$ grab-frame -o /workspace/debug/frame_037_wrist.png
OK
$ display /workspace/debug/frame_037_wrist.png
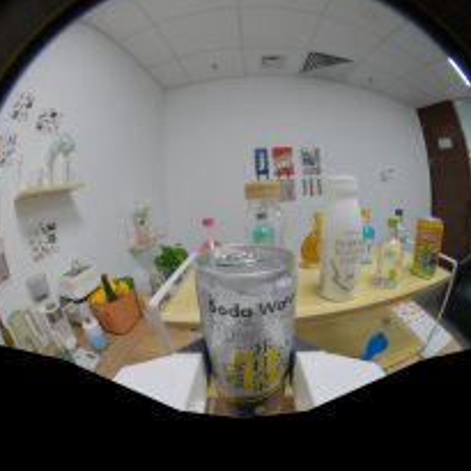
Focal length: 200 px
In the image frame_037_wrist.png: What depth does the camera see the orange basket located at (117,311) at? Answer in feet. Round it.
2

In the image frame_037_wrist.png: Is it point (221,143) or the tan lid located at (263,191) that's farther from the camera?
point (221,143)

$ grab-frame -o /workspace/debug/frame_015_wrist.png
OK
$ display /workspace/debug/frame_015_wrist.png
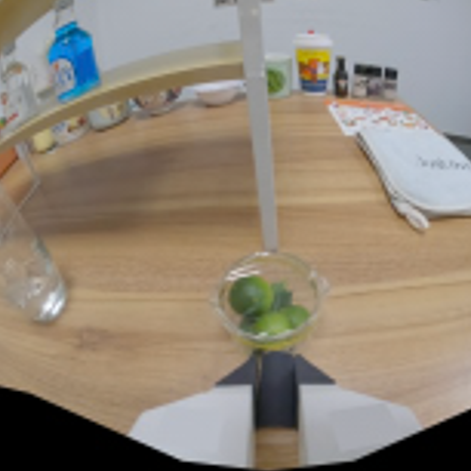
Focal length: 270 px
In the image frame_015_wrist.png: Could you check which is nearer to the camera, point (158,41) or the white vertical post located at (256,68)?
white vertical post located at (256,68)

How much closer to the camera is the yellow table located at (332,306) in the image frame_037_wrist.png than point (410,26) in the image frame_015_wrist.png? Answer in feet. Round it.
3

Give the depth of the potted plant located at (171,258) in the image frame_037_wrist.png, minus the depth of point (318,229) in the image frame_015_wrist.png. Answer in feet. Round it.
4

